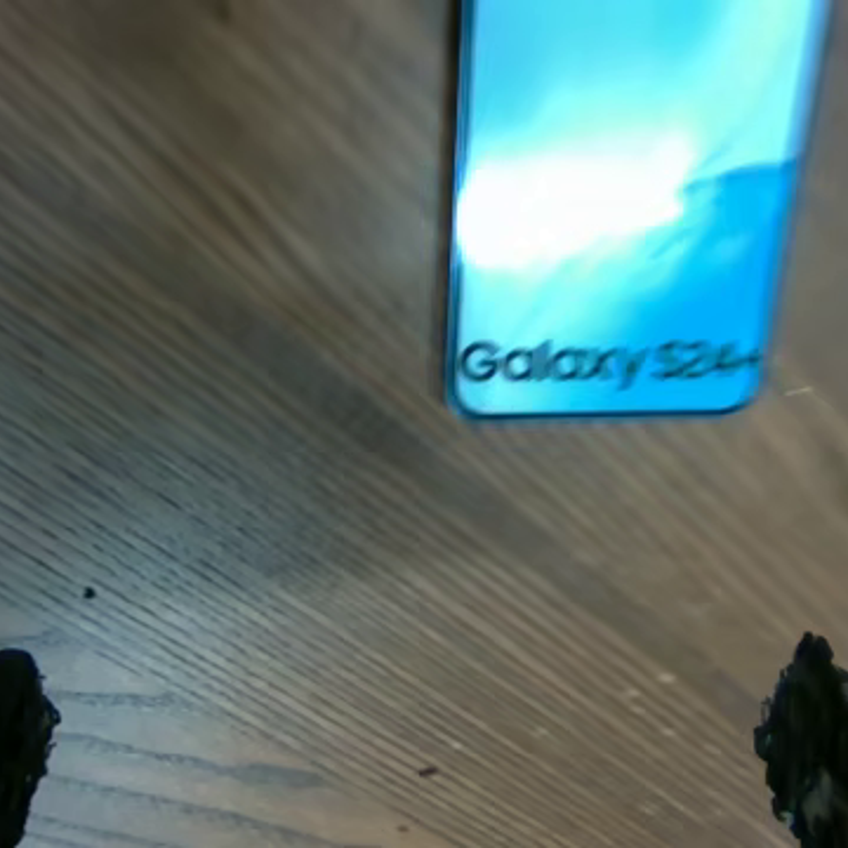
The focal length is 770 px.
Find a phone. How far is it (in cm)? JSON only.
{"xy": [632, 97], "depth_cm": 15.3}
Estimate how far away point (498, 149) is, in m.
0.15
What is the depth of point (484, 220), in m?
0.16
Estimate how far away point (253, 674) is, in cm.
19.4
